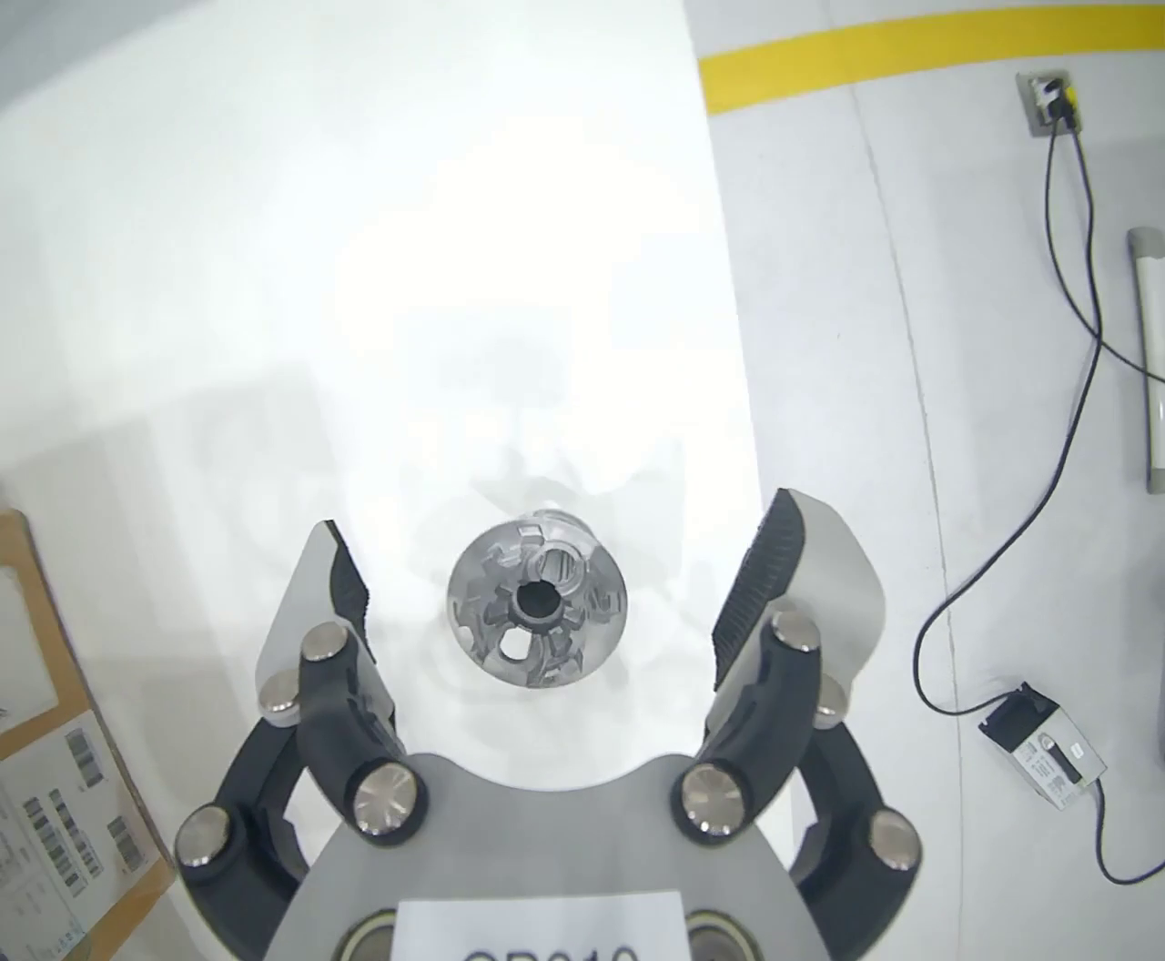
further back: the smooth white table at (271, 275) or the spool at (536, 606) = smooth white table
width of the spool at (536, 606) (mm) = 55
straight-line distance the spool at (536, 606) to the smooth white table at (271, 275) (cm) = 17.3
